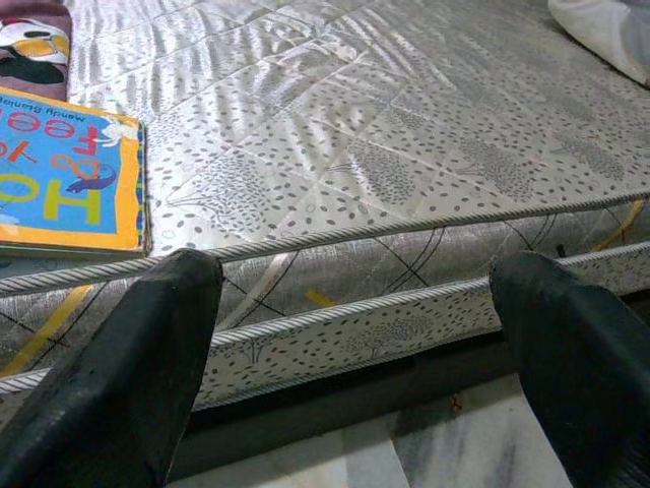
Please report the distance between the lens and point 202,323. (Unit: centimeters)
8.7 centimeters

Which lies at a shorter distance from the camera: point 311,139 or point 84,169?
Point 84,169

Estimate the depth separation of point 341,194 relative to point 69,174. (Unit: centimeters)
6.5 centimeters

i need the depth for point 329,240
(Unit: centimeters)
35.1 centimeters

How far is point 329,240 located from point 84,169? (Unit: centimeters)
20.9 centimeters

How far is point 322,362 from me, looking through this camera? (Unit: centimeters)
42.9 centimeters

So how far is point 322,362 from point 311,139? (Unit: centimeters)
23.5 centimeters

